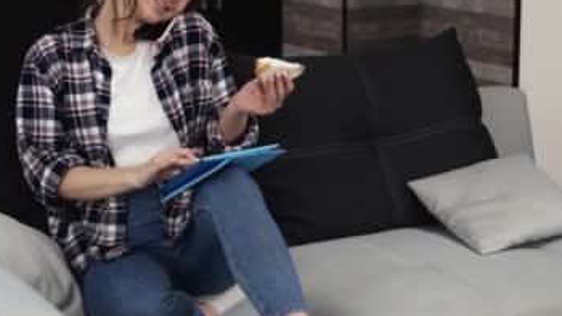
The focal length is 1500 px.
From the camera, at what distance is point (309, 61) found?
3.72 meters

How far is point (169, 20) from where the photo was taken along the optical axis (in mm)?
3073

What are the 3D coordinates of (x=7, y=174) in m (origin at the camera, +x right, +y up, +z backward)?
(-0.56, -0.03, -3.10)

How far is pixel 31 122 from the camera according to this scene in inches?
115

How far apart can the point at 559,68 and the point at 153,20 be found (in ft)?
7.54

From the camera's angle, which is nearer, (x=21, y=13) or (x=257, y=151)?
(x=257, y=151)

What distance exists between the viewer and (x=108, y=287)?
2.84 meters

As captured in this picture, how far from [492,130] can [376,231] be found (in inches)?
21.0

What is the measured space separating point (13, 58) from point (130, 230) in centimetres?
342

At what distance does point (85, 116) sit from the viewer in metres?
2.95

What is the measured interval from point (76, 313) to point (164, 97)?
473mm

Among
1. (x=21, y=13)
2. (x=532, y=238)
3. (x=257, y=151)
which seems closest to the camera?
(x=257, y=151)

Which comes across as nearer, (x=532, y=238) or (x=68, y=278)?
(x=68, y=278)

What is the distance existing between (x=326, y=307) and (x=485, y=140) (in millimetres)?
888

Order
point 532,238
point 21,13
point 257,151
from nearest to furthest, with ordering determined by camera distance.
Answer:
point 257,151
point 532,238
point 21,13

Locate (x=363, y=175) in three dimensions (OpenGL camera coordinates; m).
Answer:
(0.20, -0.04, -3.63)

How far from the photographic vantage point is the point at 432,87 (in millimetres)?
3790

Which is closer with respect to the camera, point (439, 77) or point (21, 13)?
point (439, 77)

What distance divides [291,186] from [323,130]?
0.18m

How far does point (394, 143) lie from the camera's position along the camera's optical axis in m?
3.71

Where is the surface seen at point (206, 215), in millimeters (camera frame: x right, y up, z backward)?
(-140, -109, -2828)

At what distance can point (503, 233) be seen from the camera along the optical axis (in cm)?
347

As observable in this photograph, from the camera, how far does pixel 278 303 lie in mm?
2697
